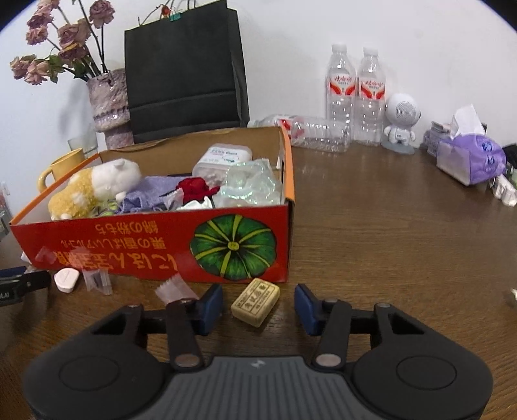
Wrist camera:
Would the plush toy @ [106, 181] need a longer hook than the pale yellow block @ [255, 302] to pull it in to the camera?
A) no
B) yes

B

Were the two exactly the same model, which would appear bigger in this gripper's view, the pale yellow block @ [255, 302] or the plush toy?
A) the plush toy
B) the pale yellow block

B

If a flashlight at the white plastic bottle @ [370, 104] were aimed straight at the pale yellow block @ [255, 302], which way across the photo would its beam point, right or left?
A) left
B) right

A

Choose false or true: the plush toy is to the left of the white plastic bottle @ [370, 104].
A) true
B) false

A

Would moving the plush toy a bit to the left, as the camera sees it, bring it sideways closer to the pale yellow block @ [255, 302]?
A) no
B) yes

A

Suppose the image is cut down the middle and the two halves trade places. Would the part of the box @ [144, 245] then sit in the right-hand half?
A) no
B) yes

B

